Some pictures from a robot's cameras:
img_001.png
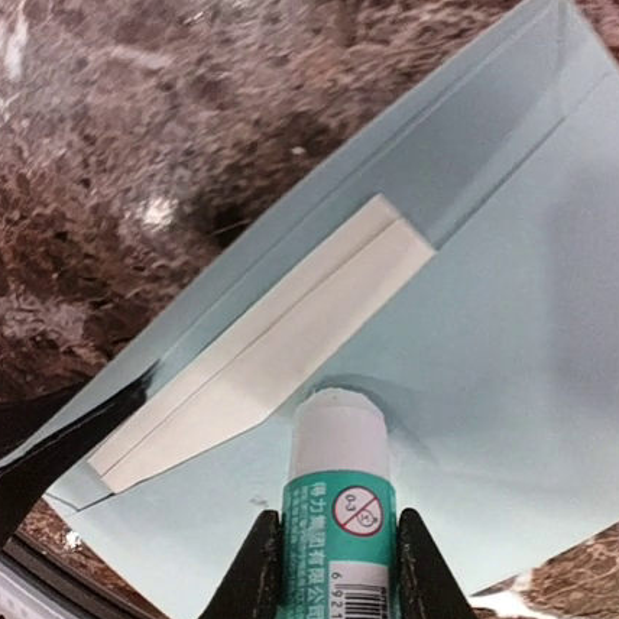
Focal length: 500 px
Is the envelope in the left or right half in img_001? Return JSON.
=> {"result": "right"}
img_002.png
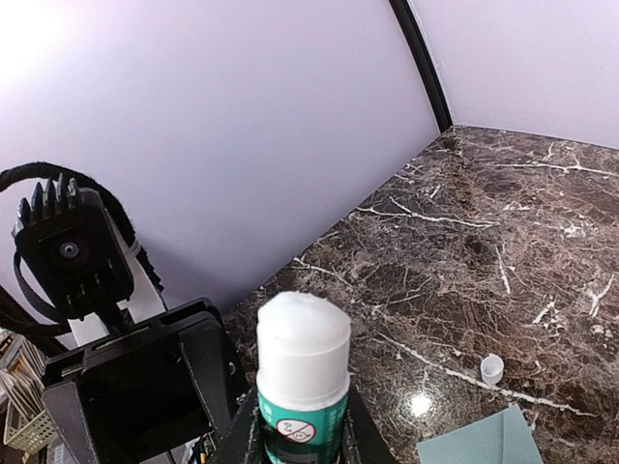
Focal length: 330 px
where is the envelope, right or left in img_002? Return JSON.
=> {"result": "right"}
